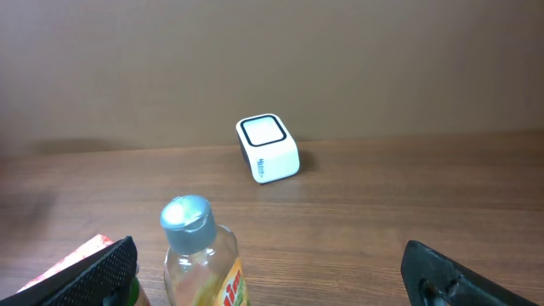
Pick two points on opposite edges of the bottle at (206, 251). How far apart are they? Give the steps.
Actual size ≈ 4.9 cm
Edge pixels: (165, 259), (236, 246)
Apparent size = sqrt((236 - 165)^2 + (259 - 246)^2) = 72 px
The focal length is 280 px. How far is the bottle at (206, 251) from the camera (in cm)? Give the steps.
Distance from the camera = focal length * actual size / apparent size = 280 * 4.9 / 72 = 19.1 cm
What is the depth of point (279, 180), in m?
0.499
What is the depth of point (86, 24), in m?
0.596
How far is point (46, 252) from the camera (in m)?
0.400
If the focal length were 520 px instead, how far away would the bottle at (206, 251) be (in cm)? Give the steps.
Distance from the camera = focal length * actual size / apparent size = 520 * 4.9 / 72 = 35.4 cm
